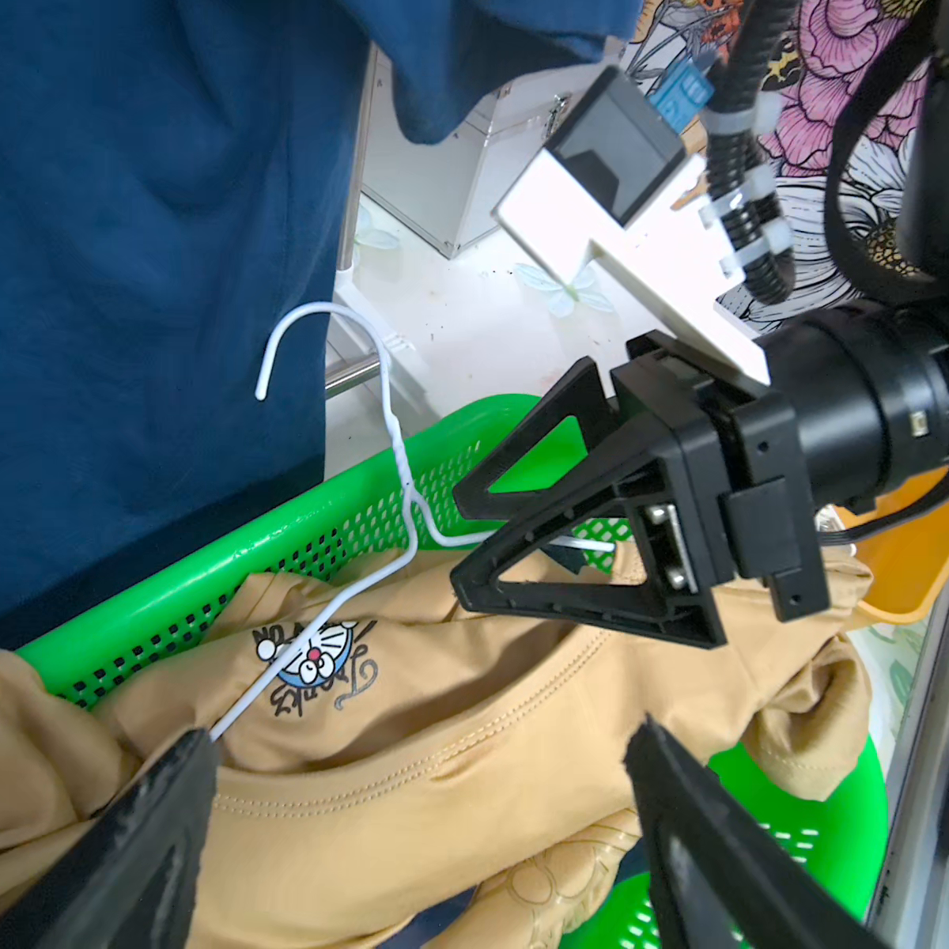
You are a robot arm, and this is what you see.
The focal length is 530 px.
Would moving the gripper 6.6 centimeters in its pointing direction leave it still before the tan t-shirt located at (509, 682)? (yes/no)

yes

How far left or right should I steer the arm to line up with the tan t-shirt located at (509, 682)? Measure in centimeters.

3.3 centimeters to the right

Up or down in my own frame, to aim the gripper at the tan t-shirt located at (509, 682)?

down

